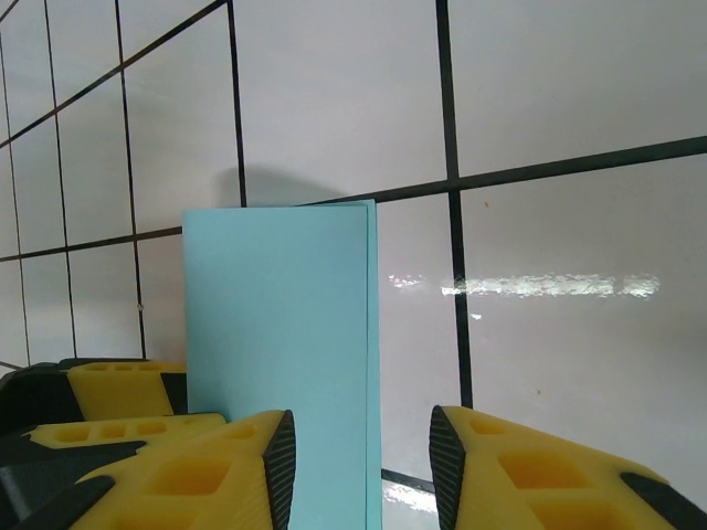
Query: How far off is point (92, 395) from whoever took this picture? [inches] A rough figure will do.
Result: 8
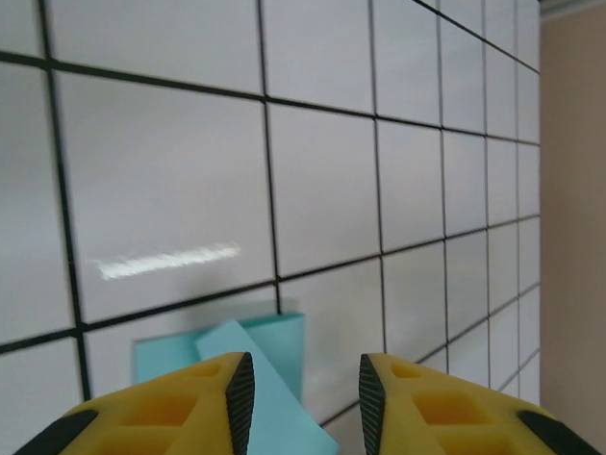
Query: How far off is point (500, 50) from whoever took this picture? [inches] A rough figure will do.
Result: 17
